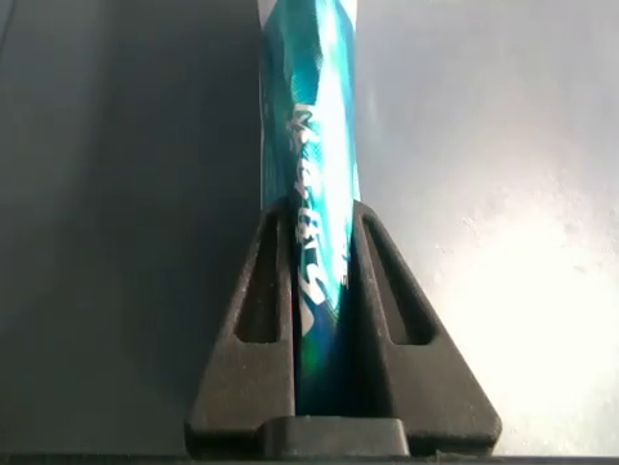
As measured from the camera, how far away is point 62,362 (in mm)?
144

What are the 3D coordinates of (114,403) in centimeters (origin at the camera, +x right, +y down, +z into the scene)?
(-6.8, 5.9, 14.0)

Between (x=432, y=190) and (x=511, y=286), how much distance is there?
0.141ft

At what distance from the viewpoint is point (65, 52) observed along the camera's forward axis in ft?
0.582

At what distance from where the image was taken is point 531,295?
0.151 meters

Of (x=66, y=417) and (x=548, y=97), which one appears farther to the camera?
(x=548, y=97)

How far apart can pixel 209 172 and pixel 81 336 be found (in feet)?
0.251

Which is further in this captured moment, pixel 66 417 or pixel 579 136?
pixel 579 136

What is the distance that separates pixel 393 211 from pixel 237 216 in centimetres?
5.8

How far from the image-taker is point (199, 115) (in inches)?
6.64

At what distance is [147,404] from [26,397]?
0.044 metres

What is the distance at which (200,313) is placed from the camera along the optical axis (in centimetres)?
14.9

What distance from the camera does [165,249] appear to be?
0.155 m

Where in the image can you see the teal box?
(308,91)

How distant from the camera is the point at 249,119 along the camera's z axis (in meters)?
0.168

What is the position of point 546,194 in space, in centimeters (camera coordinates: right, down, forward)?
(8.7, -1.4, 16.1)

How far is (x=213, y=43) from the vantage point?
0.177 metres
